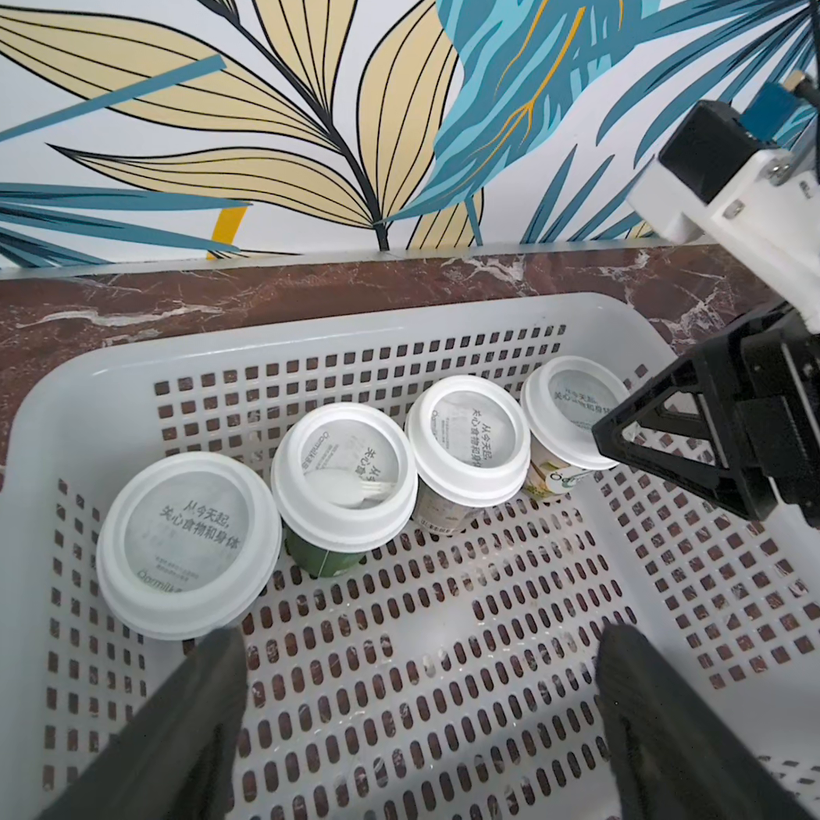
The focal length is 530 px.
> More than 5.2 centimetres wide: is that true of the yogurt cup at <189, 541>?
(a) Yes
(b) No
(a) Yes
